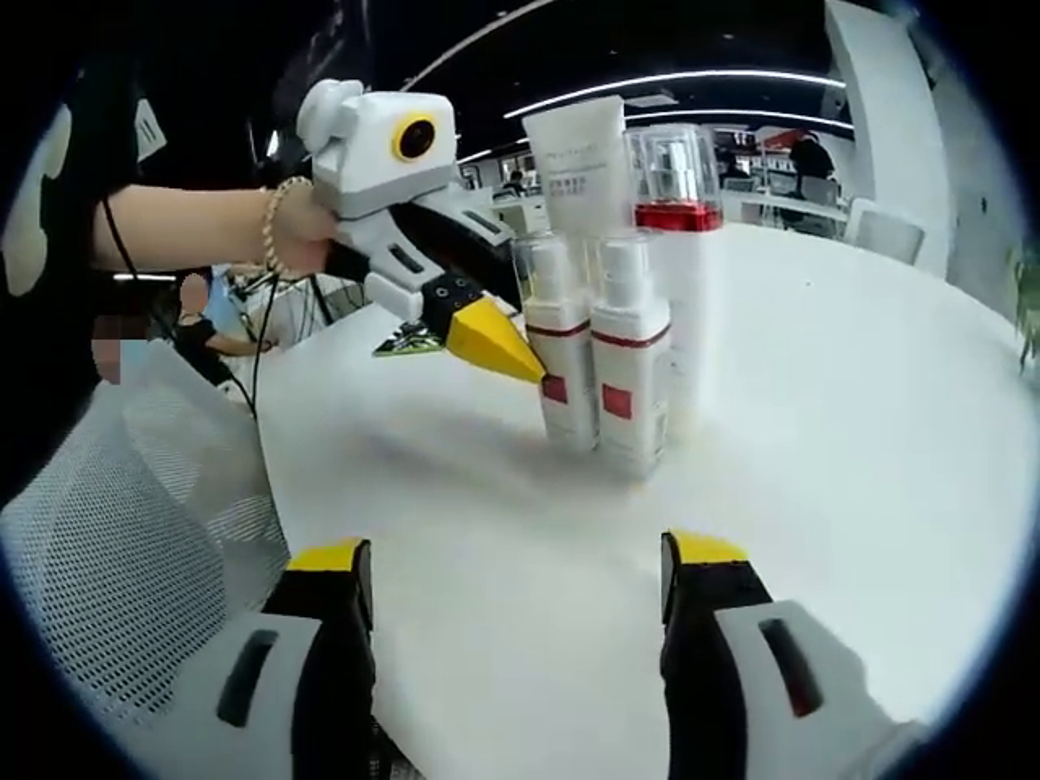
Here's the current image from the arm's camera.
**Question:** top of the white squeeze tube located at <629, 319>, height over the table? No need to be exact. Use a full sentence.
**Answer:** Measured up from the table, the highest point of the white squeeze tube located at <629, 319> is at 12cm.

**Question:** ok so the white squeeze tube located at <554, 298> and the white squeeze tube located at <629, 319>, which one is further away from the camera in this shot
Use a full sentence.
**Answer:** Between the white squeeze tube located at <554, 298> and the white squeeze tube located at <629, 319>, the more distant from the lens is the white squeeze tube located at <554, 298>.

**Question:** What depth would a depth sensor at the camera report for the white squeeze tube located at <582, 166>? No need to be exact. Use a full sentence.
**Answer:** The camera's distance to the white squeeze tube located at <582, 166> comes out to 14cm.

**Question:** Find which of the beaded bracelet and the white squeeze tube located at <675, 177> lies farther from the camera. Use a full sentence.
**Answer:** Between the beaded bracelet and the white squeeze tube located at <675, 177>, the object deeper in the scene is the beaded bracelet.

